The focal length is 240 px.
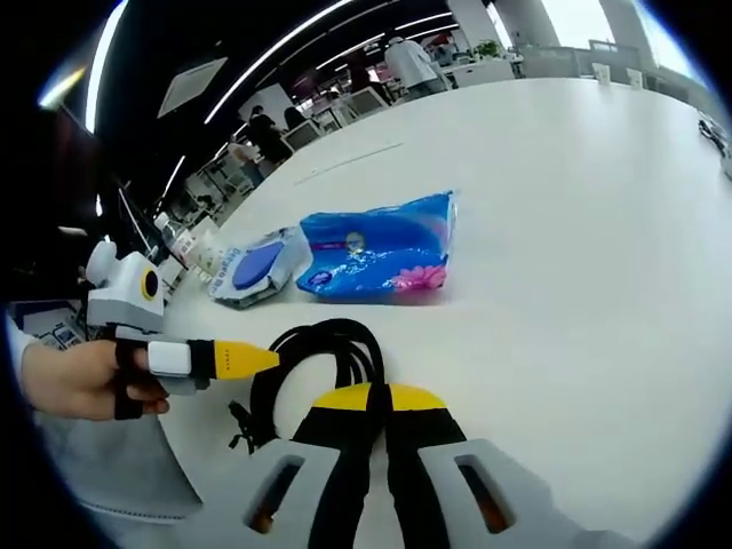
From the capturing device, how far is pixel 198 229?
174.5 cm

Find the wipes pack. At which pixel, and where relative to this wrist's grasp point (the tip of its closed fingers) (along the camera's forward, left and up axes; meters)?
(259, 265), offset (0.154, 0.162, 0.071)

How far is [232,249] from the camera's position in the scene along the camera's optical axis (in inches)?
14.10

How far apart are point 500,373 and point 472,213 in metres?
0.13

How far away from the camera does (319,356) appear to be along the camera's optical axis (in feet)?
0.52

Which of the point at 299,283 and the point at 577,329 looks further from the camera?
the point at 299,283

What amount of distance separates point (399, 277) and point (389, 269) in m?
0.01

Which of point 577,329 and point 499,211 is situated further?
point 499,211

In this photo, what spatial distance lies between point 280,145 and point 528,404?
373.9cm

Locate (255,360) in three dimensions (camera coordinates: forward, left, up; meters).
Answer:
(0.140, 0.081, -0.056)

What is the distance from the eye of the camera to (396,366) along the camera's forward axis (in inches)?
5.13

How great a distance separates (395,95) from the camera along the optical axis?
2.20m

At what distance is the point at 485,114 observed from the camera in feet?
1.12

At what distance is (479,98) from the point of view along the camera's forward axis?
0.45m

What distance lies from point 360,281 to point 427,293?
0.05 metres

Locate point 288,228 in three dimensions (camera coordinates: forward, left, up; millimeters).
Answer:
(319, 124, 70)

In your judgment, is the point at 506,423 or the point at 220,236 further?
the point at 220,236

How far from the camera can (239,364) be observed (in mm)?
133

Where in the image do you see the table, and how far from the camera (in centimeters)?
[572,229], 12.6 centimeters
